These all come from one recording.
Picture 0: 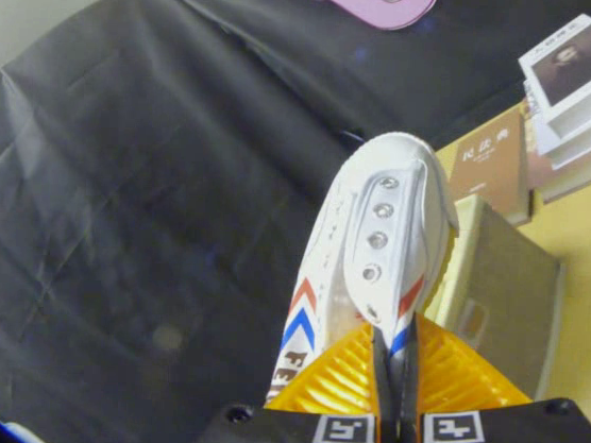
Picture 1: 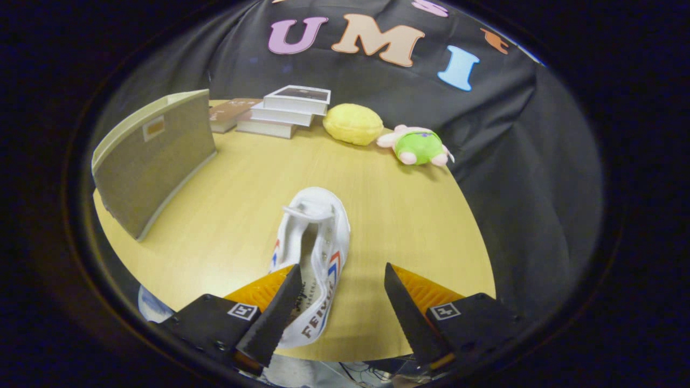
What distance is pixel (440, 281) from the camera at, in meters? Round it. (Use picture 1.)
about 0.23 meters
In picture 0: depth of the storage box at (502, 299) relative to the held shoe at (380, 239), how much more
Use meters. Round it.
about 0.11 meters
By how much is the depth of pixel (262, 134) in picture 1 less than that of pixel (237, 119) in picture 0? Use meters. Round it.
0.68 meters
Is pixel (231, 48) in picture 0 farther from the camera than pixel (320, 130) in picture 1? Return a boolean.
true
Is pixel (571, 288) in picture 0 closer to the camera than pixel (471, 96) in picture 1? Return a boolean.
true
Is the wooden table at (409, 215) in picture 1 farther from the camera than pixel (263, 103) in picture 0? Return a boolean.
false
